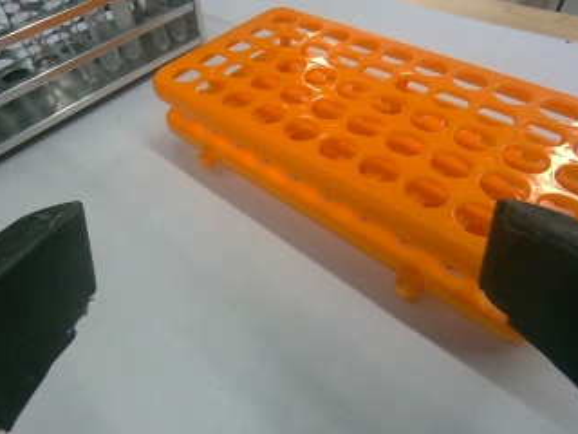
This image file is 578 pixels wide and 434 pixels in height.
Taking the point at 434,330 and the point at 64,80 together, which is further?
the point at 64,80

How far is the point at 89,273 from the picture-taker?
0.08m

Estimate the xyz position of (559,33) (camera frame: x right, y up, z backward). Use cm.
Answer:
(25.3, 17.3, -38.9)

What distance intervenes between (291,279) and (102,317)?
0.312ft

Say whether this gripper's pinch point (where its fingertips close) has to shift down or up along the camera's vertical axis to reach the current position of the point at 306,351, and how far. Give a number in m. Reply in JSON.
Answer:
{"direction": "down", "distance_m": 0.053}

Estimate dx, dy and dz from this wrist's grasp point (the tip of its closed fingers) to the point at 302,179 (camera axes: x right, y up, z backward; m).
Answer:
(0.006, 0.024, -0.077)

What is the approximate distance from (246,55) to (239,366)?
18.4 centimetres

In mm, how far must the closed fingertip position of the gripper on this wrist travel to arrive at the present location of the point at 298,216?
113

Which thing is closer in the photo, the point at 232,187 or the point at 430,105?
the point at 430,105

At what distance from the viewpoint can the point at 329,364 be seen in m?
0.17

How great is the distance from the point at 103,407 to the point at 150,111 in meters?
0.21

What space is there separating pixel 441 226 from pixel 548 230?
83mm

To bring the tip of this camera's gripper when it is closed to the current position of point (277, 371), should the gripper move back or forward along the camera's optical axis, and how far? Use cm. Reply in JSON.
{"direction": "forward", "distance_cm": 5.6}

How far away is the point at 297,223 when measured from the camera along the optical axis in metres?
0.22

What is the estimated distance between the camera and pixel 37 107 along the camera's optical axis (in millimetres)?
265

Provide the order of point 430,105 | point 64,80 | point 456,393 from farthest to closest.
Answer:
point 64,80
point 430,105
point 456,393

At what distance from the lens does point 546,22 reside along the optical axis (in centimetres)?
40.5

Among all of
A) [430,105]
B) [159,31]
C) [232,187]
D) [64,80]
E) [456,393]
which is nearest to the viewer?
[456,393]

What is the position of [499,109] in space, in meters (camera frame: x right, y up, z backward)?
(0.105, 0.054, -0.204)

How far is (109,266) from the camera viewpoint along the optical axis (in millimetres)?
204

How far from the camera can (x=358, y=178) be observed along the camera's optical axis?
0.572 feet

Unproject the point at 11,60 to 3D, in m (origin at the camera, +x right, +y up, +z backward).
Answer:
(-0.194, 0.110, -0.258)

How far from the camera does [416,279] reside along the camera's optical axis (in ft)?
0.58

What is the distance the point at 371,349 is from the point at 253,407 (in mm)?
56

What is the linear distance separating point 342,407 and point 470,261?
7.6cm

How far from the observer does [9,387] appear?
0.06 m

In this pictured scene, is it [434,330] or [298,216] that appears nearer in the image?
[434,330]
